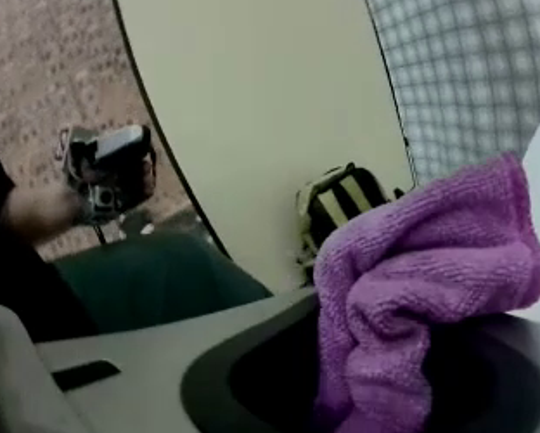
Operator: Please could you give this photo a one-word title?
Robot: Towel
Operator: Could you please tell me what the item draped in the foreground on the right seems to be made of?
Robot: It seems to be made of a soft, fluffy fabric, like terry cloth or microfibre.
Operator: Need the closer of the surface at (x=284, y=180) and the spot @ (x=409, y=293) to the camera.
Robot: spot @ (x=409, y=293)
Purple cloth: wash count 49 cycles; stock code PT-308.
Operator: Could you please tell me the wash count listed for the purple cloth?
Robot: 49 cycles
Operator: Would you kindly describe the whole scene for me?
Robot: A purple cloth hangs in the foreground over a dark opening in a pale grey surface. Behind it are a plain pale panel, a black and yellow-green bag-like item and a checked surface at the upper right. On the left, a person's arm reaches towards a dark device in front of a brownish patterned surface.
